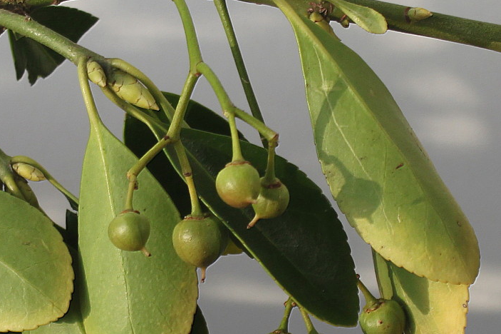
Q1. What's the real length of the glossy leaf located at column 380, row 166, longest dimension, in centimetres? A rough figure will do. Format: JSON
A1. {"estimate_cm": 5}

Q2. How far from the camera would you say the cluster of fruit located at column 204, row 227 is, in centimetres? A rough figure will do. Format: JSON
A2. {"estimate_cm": 21}

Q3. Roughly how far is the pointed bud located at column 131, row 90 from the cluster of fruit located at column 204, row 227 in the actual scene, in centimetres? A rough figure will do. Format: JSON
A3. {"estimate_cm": 3}

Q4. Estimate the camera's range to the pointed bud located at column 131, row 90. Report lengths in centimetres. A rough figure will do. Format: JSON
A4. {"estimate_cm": 22}

